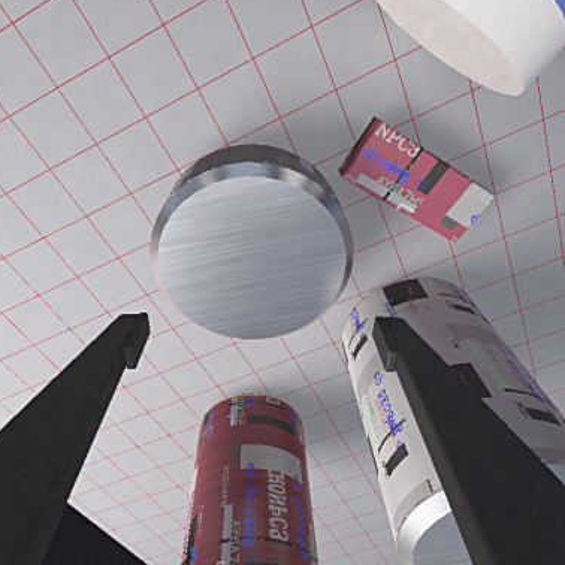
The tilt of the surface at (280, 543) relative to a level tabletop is 90°.
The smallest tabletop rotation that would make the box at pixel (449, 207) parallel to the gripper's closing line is 29°.
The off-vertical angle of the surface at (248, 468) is 0°.
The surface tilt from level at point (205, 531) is 90°.
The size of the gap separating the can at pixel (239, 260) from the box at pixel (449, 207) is 0.6 centimetres.
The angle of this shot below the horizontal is 57°.
